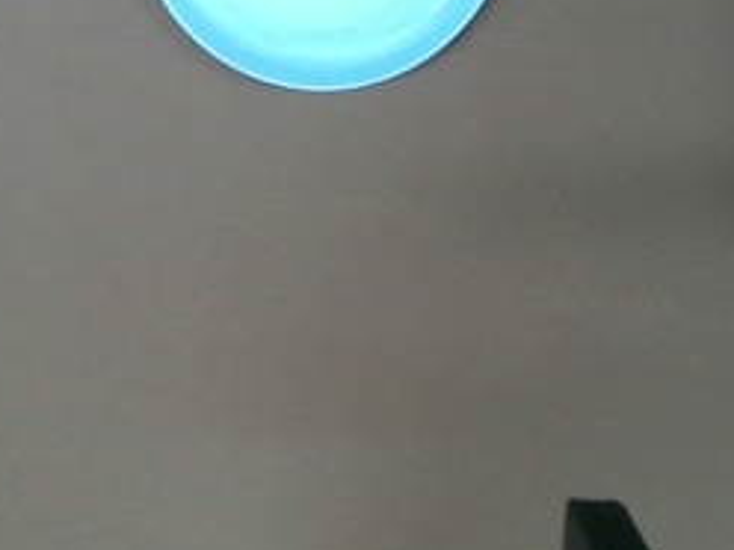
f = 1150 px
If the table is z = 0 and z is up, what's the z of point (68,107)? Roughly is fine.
0 centimeters

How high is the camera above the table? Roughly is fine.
59 centimeters

